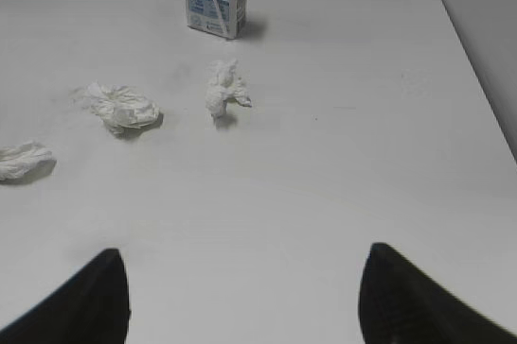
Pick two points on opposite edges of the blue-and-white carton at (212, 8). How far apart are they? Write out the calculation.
True size ≈ 6.9 cm
Edge pixels: (186, 8), (246, 8)
Apparent size = 246 - 186 = 60 px
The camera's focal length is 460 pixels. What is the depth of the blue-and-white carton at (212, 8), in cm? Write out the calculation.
Depth = focal length * true size / apparent size = 460 * 6.9 / 60 = 52.9 cm
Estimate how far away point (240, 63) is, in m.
0.515
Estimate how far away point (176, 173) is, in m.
0.414
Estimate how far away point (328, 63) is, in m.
0.520
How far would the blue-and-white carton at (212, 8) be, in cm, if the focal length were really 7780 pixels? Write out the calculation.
Depth = focal length * true size / apparent size = 7780 * 6.9 / 60 = 894.7 cm
